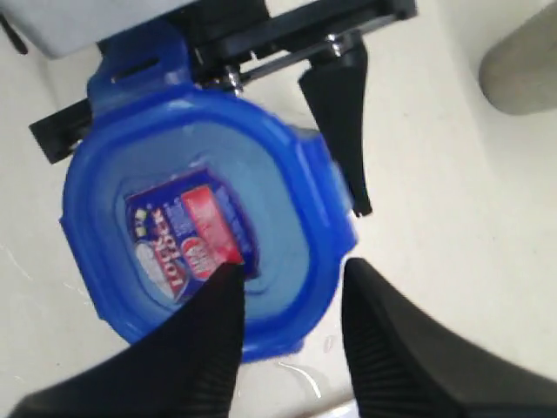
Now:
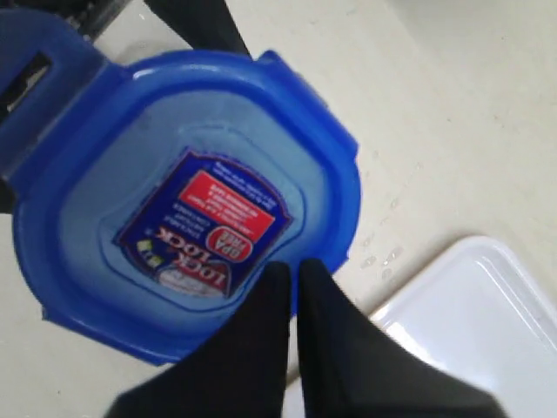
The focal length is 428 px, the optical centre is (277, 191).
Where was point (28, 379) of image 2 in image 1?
[40, 344]
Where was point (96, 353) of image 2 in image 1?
[110, 343]
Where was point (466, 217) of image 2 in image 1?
[486, 339]
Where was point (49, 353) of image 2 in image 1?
[69, 327]
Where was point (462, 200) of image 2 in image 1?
[486, 322]
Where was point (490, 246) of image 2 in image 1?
hidden
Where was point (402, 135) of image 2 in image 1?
[450, 243]
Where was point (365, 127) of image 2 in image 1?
[421, 224]
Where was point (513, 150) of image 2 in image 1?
[543, 292]
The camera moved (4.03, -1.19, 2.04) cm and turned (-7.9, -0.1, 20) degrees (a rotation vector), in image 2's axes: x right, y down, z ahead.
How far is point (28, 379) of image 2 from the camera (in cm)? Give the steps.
Same point in image 1: (40, 344)
Lens distortion: small
With the camera's turn undone = (40, 344) rotated by (7.9, 0.1, -20) degrees = (106, 348)
Parallax in x = 106 − 28 = 78 px
Pixels from centre = 106 − 277 = -171 px
Depth = (focal length × move right − pixels from centre × move ahead) / parallax = (428 × 4.03 − (-171) × 2.04) / 78 = (1724.84 − (-348.84)) / 78 = 2073.68 / 78 = 26.6 cm
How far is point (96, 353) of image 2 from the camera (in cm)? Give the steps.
Same point in image 1: (110, 343)
Lens distortion: small
With the camera's turn undone = (110, 343) rotated by (7.9, 0.1, -20) degrees = (168, 325)
Parallax in x = 168 − 96 = 72 px
Pixels from centre = 168 − 277 = -109 px
Depth = (focal length × move right − pixels from centre × move ahead) / parallax = (428 × 4.03 − (-109) × 2.04) / 72 = (1724.84 − (-222.36)) / 72 = 1947.2 / 72 = 27.0 cm
